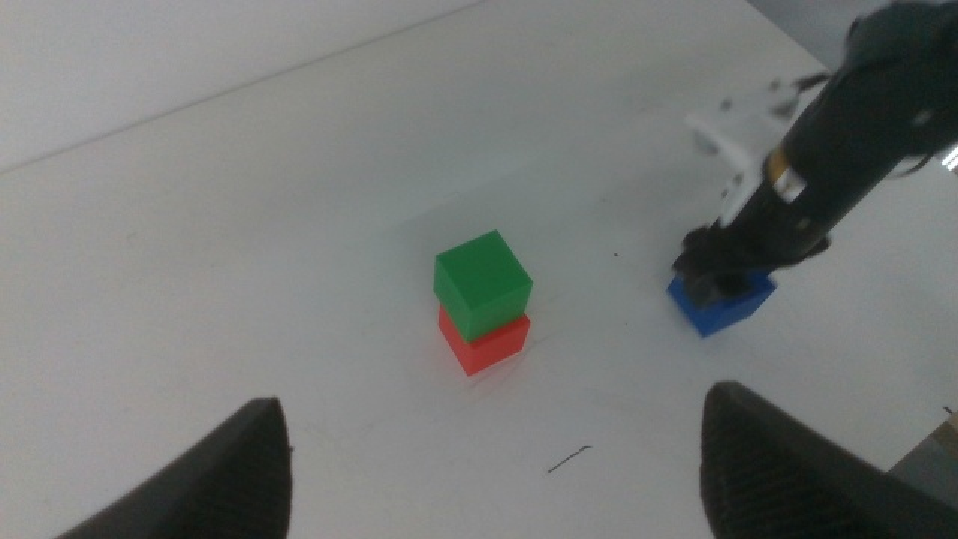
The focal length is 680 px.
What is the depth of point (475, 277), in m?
0.447
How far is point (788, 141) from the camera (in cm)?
39.4
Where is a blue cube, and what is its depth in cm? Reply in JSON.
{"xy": [729, 312], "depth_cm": 50.6}
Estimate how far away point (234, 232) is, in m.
0.591
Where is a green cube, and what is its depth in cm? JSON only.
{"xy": [484, 283], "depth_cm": 44.5}
